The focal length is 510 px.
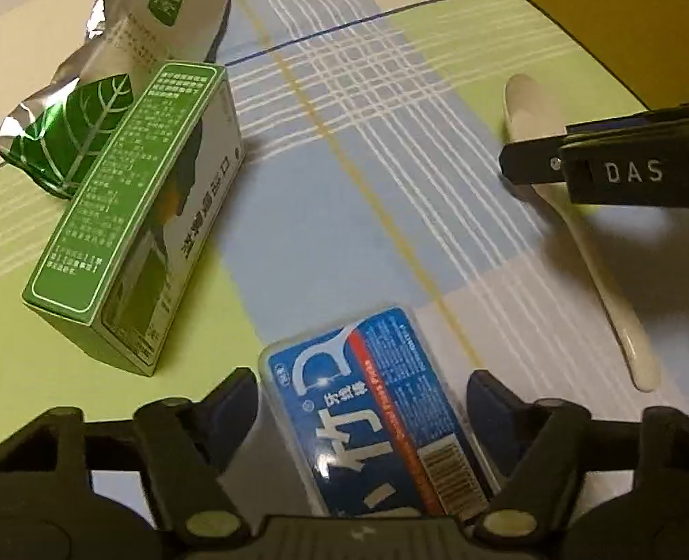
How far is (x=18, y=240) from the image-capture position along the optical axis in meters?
0.21

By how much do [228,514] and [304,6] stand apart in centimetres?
29.1

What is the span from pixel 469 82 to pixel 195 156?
15.4 cm

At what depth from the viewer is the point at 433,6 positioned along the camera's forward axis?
11.09 inches

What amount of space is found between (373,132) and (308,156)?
0.03 meters

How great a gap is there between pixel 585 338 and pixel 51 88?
254 millimetres

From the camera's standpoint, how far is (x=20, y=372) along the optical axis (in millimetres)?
182

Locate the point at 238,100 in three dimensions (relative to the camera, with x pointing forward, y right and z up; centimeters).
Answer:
(24.4, -5.4, 9.0)

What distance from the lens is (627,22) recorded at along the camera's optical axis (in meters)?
0.23

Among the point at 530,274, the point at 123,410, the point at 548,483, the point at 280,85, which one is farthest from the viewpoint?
the point at 280,85

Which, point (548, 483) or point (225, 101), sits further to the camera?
point (225, 101)

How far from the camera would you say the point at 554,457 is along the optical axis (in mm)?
78

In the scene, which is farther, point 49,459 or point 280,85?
point 280,85

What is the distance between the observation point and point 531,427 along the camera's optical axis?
0.10 metres

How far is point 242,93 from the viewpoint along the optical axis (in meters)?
0.25

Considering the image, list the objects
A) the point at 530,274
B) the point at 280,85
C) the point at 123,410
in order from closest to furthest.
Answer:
the point at 123,410 < the point at 530,274 < the point at 280,85

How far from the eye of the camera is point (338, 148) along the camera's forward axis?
0.758ft

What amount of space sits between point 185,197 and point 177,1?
0.13m

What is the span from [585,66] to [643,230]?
0.382 feet

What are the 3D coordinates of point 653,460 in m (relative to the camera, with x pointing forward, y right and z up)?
(0.073, 0.053, -0.032)

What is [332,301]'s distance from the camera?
19.9 centimetres

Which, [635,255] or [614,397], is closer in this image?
[614,397]

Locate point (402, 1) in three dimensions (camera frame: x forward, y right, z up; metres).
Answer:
(0.283, 0.035, 0.174)
